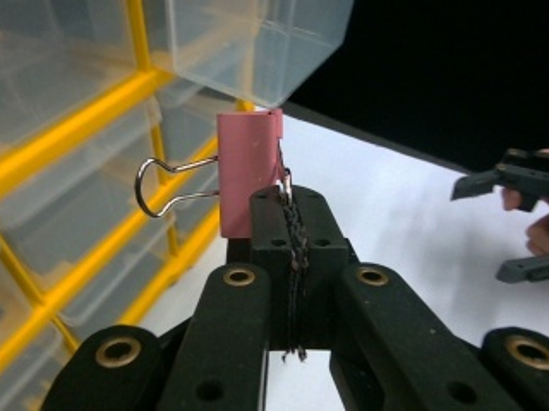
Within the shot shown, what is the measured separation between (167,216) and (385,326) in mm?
259

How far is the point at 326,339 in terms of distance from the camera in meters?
0.084

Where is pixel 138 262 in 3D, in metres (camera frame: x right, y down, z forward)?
(-0.113, 0.048, 0.301)

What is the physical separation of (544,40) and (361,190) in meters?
0.815

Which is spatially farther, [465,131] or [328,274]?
[465,131]

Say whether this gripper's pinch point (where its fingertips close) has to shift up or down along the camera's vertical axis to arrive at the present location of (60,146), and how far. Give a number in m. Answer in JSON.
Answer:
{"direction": "up", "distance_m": 0.037}

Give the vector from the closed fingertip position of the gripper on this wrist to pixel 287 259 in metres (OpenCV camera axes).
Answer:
(0.001, 0.004, -0.033)

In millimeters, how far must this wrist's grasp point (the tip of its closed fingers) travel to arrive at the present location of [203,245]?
282

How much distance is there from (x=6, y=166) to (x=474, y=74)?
1186 mm

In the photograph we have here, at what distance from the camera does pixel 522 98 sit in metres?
1.053

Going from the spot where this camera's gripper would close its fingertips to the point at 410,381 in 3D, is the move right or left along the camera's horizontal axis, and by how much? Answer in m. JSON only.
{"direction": "right", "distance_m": 0.016}

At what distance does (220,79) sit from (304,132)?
352 millimetres

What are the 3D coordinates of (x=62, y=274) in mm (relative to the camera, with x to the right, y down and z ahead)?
(-131, 43, 220)

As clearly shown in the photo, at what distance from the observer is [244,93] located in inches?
8.55

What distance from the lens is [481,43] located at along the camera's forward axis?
39.96 inches

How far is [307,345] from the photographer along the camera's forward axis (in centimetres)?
8.4

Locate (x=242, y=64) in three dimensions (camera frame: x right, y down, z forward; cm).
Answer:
(-1.8, -7.9, 20.7)

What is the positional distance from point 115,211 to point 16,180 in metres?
0.084

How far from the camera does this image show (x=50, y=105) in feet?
0.567

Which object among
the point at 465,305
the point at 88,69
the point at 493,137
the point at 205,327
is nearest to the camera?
the point at 205,327

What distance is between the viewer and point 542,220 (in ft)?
1.177

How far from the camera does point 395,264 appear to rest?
41.3cm

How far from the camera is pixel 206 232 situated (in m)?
0.383

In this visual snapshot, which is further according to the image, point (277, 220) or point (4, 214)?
point (4, 214)

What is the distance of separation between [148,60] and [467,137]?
3.944 feet

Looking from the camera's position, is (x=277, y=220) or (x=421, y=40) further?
(x=421, y=40)

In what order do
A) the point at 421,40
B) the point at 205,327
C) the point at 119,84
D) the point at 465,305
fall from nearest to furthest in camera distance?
the point at 205,327
the point at 119,84
the point at 465,305
the point at 421,40
